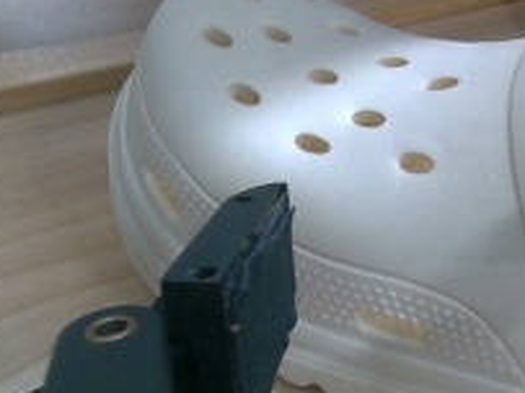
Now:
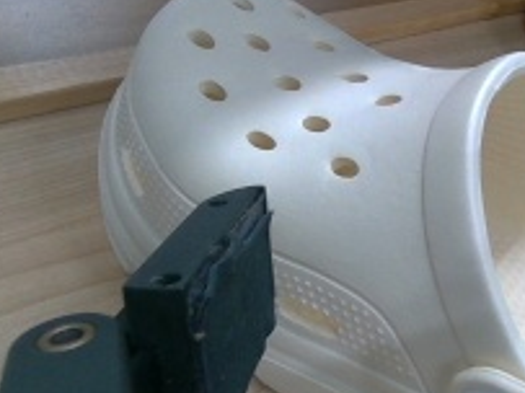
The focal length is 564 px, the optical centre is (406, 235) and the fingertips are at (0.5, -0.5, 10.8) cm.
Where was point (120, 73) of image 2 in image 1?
[126, 60]
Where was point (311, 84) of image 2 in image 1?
[348, 74]
